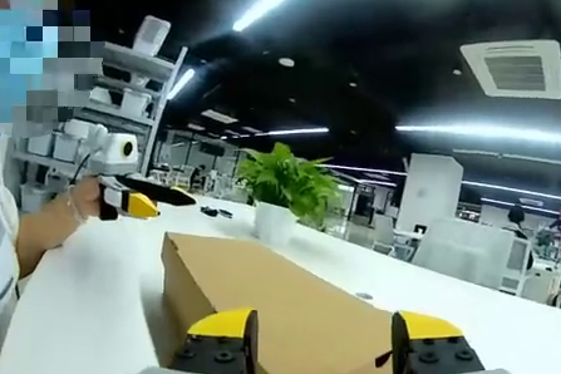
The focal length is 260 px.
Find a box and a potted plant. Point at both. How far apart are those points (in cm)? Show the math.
Box: pixel (323, 340), depth ≈ 15.4 cm
Potted plant: pixel (289, 188), depth ≈ 85.0 cm
Gap in the image plane ≈ 14.5 cm
Depth gap = 85.0 − 15.4 = 69.6 cm
Distance = √(gap in the image plane² + depth gap²) = √(14.5² + 69.6²) = 71.1 cm
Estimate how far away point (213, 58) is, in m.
3.43
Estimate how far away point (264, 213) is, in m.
0.87
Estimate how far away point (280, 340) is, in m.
0.14
